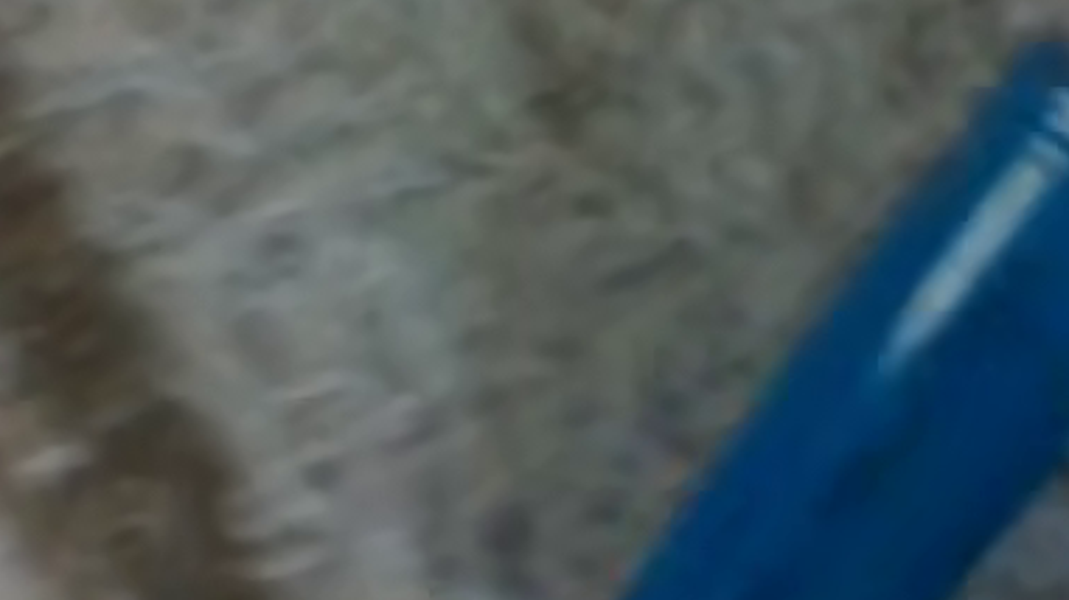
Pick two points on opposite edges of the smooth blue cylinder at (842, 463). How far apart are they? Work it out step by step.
Physical span ≈ 1.6 cm
Edge pixels: (763, 402), (971, 563)
Apparent span = √((971 - 763)² + (563 - 402)²) = 263 px
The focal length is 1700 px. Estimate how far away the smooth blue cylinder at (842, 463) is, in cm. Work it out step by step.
Depth = focal length · physical span / apparent span = 1700 · 1.6 / 263 = 10.3 cm
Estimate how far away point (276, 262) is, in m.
0.124
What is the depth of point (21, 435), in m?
0.131
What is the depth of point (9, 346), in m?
0.129
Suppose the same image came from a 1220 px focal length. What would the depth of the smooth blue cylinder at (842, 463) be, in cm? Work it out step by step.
Depth = focal length · physical span / apparent span = 1220 · 1.6 / 263 = 7.4 cm
